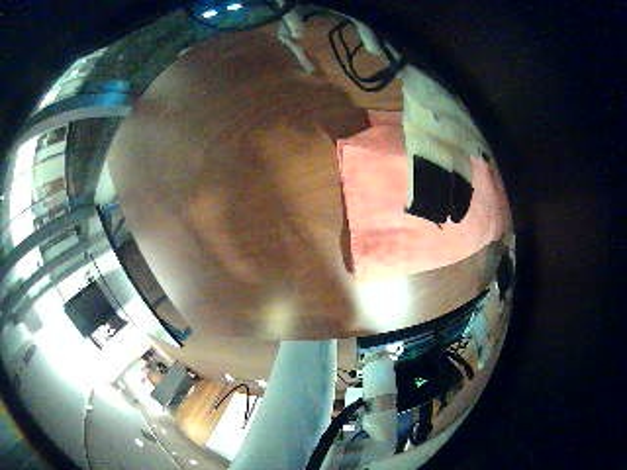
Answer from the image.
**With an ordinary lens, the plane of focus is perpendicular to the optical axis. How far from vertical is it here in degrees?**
72

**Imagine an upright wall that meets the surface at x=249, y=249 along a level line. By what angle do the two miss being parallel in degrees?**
90

